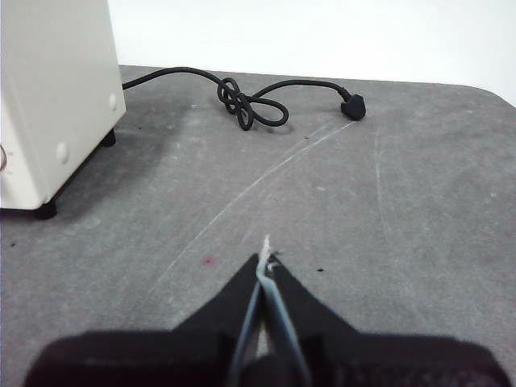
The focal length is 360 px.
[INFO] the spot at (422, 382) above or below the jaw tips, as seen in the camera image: Below.
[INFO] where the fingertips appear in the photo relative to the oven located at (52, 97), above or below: Below.
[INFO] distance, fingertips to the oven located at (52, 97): 24.6 cm.
